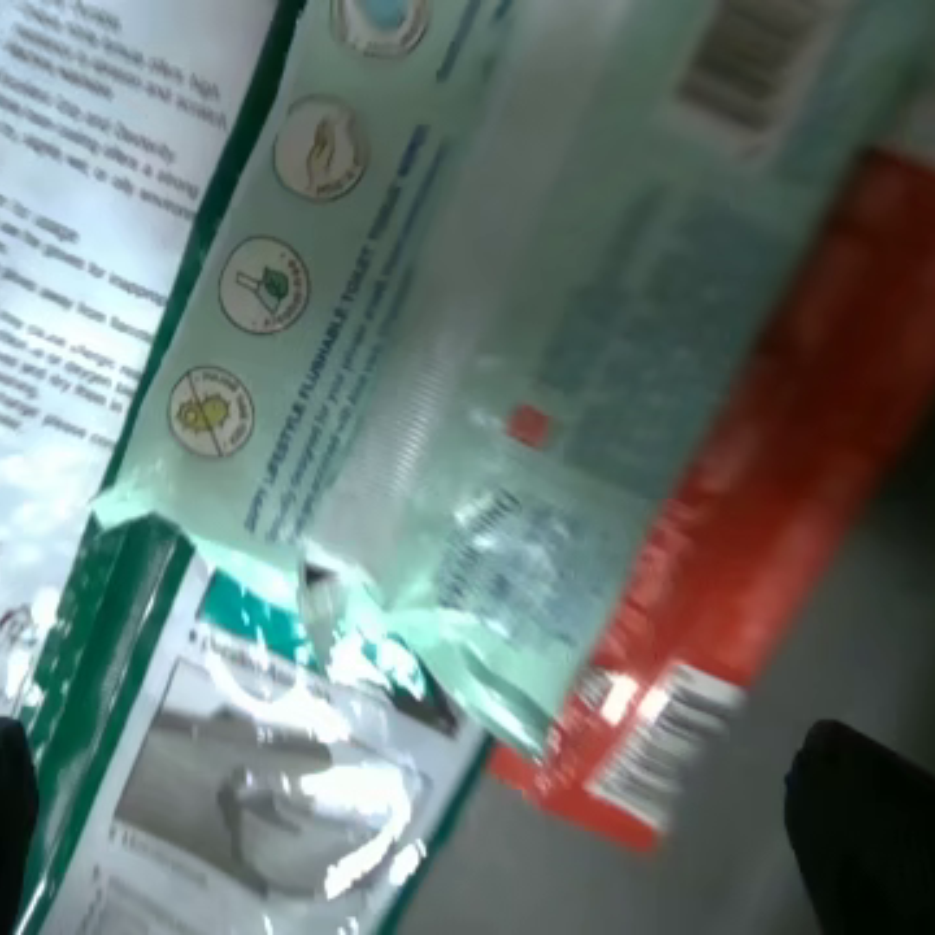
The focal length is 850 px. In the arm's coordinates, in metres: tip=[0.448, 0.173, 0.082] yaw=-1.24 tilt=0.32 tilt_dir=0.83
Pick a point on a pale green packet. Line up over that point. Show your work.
Pale green packet: at (606, 390)
Spot straight below the gripper: (429, 659)
Error right in the image ≈ 0.023 m
Error up in the image ≈ 0.041 m
Image right, in the arm's axes = (cos(yaw), sin(yaw)) = (cos(-1.24), sin(-1.24)) = (0.325, -0.946)
Image up, in the arm's axes = (-sin(yaw), cos(yaw)) = (0.946, 0.325)
Move = error right · image right + error up · image up = 0.023 · (0.325, -0.946) + 0.041 · (0.946, 0.325) = (0.046, -0.008) m
Target = tip + move = (0.448, 0.173) + (0.046, -0.008) = (0.494, 0.165) m
Length of the move = √(0.046² + (-0.008)²) = 0.047 m
Already lined up (within 0.02 m)? 0.047 ≥ 0.02, so no
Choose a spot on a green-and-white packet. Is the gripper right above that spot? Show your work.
Green-and-white packet: at (242, 754)
Spot straight below the gripper: (429, 659)
Error right in the image ≈ -0.037 m
Error up in the image ≈ -0.030 m
Image right, in the arm's axes = (cos(yaw), sin(yaw)) = (cos(-1.24), sin(-1.24)) = (0.325, -0.946)
Image up, in the arm's axes = (-sin(yaw), cos(yaw)) = (0.946, 0.325)
Move = error right · image right + error up · image up = -0.037 · (0.325, -0.946) + (-0.030) · (0.946, 0.325) = (-0.040, 0.025) m
Target = tip + move = (0.448, 0.173) + (-0.040, 0.025) = (0.408, 0.198) m
Length of the move = √((-0.040)² + 0.025²) = 0.047 m
Lined up (within 0.02 m)? 0.047 ≥ 0.02, so no
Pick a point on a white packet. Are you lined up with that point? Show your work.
White packet: at (9, 338)
Spot straight below the gripper: (429, 659)
Error right in the image ≈ -0.078 m
Error up in the image ≈ 0.046 m
Image right, in the arm's axes = (cos(yaw), sin(yaw)) = (cos(-1.24), sin(-1.24)) = (0.325, -0.946)
Image up, in the arm's axes = (-sin(yaw), cos(yaw)) = (0.946, 0.325)
Move = error right · image right + error up · image up = -0.078 · (0.325, -0.946) + 0.046 · (0.946, 0.325) = (0.018, 0.089) m
Target = tip + move = (0.448, 0.173) + (0.018, 0.089) = (0.466, 0.262) m
Length of the move = √(0.018² + 0.089²) = 0.091 m
Lined up (within 0.02 m)? 0.091 ≥ 0.02, so no
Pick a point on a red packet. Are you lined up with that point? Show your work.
Red packet: at (790, 492)
Spot straight below the gripper: (429, 659)
Error right in the image ≈ 0.052 m
Error up in the image ≈ 0.025 m
Image right, in the arm's axes = (cos(yaw), sin(yaw)) = (cos(-1.24), sin(-1.24)) = (0.325, -0.946)
Image up, in the arm's axes = (-sin(yaw), cos(yaw)) = (0.946, 0.325)
Move = error right · image right + error up · image up = 0.052 · (0.325, -0.946) + 0.025 · (0.946, 0.325) = (0.041, -0.041) m
Target = tip + move = (0.448, 0.173) + (0.041, -0.041) = (0.489, 0.132) m
Length of the move = √(0.041² + (-0.041)²) = 0.058 m
Lined up (within 0.02 m)? 0.058 ≥ 0.02, so no
